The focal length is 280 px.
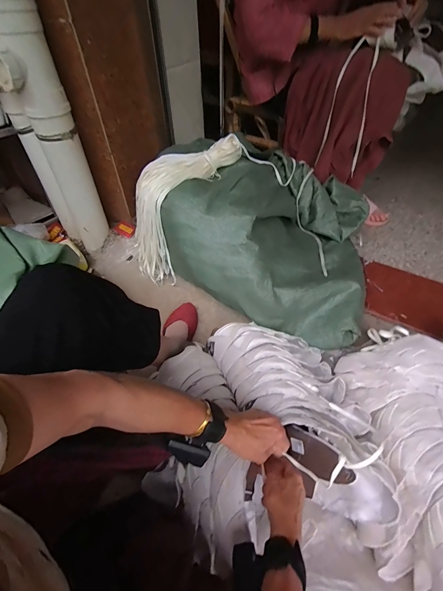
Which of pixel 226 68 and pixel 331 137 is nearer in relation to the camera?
pixel 331 137

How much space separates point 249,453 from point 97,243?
967 millimetres

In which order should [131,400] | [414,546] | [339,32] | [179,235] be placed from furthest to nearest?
[339,32], [179,235], [414,546], [131,400]

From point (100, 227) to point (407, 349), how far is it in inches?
40.92

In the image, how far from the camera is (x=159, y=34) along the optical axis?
0.879 metres

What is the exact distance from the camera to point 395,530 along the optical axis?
0.455m

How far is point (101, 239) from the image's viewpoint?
110.9 cm

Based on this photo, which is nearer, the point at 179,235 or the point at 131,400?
the point at 131,400

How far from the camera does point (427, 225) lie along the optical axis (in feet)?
3.322

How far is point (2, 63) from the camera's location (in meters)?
0.653

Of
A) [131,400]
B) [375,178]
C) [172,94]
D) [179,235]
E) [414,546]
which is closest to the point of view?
[131,400]

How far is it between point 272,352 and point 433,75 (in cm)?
103.4

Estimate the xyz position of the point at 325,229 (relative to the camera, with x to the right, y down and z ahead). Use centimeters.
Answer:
(32.1, -20.4, 87.9)

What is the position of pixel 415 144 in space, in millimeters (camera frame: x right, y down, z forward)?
(894, -700, 1313)

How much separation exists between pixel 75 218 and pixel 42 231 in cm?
14.2

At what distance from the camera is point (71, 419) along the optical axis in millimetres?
275

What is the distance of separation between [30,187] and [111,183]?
477 millimetres

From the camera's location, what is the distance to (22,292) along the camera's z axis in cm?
35.0

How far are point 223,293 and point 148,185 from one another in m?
0.352

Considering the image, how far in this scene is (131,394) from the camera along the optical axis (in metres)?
0.331

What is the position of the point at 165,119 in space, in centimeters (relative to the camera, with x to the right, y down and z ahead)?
(-18.7, -58.9, 95.3)

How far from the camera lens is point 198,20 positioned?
1004 millimetres

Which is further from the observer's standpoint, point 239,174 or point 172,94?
point 172,94
